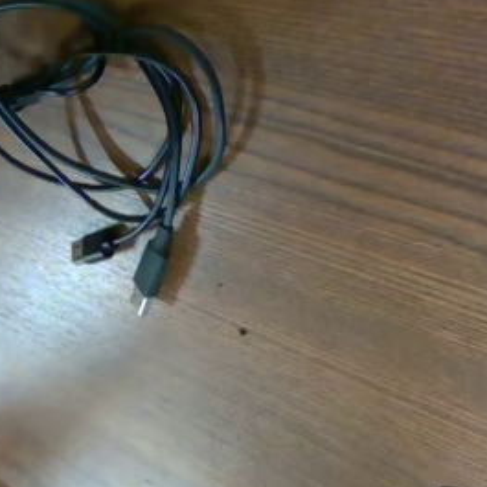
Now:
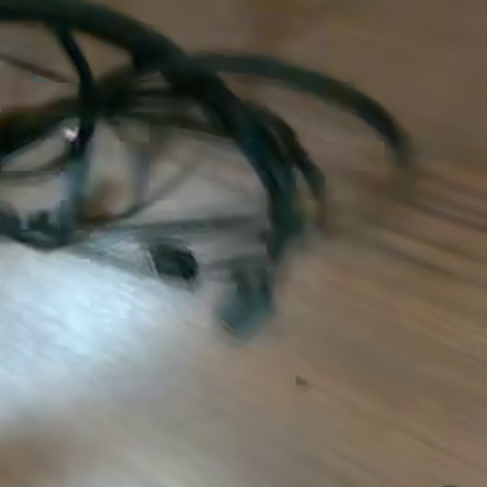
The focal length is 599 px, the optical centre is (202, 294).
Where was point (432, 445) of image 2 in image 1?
[368, 382]
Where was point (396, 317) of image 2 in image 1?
[324, 259]
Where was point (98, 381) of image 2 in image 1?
[63, 349]
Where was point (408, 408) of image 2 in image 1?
[344, 348]
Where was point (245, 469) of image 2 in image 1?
[203, 423]
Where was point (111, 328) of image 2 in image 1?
[69, 296]
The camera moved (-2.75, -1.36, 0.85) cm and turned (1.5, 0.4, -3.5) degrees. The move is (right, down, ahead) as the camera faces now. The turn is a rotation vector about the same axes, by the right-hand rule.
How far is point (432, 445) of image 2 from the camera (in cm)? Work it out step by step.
Same point in image 1: (368, 382)
Lens distortion: small
With the camera's turn undone = (368, 382) rotated by (-1.5, -0.4, 3.5) degrees = (358, 408)
Shift in x = 358 − 432 = -74 px
Pixels from centre = 358 − 202 = 156 px
Depth = (focal length × move right − pixels from centre × move ahead) ÷ shift = (599 × (-2.75) − 156 × 0.85) ÷ (-74) = (-1647.25 − 132.6) ÷ (-74) = -1779.85 ÷ (-74) = 24.1 cm
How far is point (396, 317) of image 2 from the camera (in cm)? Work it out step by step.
Same point in image 1: (324, 259)
Lens distortion: small
With the camera's turn undone = (324, 259) rotated by (-1.5, -0.4, 3.5) degrees = (321, 282)
Shift in x = 321 − 396 = -75 px
Pixels from centre = 321 − 202 = 119 px
Depth = (focal length × move right − pixels from centre × move ahead) ÷ shift = (599 × (-2.75) − 119 × 0.85) ÷ (-75) = (-1647.25 − 101.15) ÷ (-75) = -1748.4 ÷ (-75) = 23.3 cm
